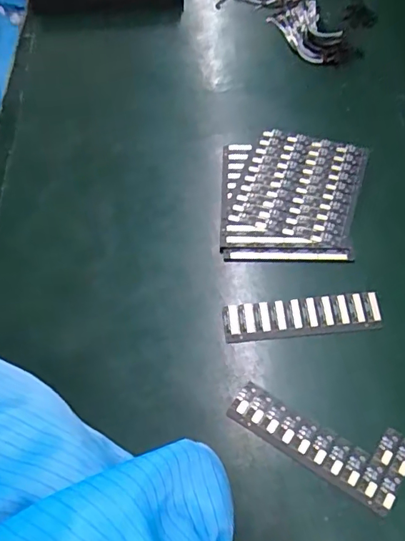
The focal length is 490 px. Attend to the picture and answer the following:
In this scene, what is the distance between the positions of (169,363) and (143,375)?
0.058ft

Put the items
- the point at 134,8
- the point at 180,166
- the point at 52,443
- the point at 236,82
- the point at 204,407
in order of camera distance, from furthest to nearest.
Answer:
the point at 134,8
the point at 236,82
the point at 180,166
the point at 204,407
the point at 52,443

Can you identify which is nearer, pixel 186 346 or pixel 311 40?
pixel 186 346

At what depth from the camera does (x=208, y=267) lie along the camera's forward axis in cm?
34.3

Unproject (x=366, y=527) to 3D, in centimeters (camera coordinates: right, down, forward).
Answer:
(8.5, 13.4, 24.7)

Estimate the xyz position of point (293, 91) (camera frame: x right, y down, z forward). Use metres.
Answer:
(0.081, -0.157, 0.440)

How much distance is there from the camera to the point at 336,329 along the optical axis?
31.1 cm

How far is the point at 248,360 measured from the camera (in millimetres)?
301

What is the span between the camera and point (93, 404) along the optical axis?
29.0 cm

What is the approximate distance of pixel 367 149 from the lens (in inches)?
15.60

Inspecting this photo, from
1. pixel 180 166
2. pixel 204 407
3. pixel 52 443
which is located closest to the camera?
pixel 52 443

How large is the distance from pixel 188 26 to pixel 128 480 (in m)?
0.478

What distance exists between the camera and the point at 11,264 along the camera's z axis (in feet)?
1.163

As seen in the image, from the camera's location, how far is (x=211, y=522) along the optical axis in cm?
20.2

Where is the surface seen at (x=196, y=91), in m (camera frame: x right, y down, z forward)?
(-0.006, -0.164, 0.463)

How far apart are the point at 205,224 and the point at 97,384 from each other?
13.8 cm

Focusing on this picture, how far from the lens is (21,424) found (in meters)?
0.219

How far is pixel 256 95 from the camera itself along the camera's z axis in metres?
0.445

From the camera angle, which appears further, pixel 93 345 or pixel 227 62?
pixel 227 62

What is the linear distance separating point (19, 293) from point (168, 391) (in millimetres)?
127

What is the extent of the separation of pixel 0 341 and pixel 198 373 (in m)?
0.127

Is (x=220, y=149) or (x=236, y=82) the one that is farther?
(x=236, y=82)

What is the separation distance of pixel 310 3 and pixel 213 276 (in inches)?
13.78
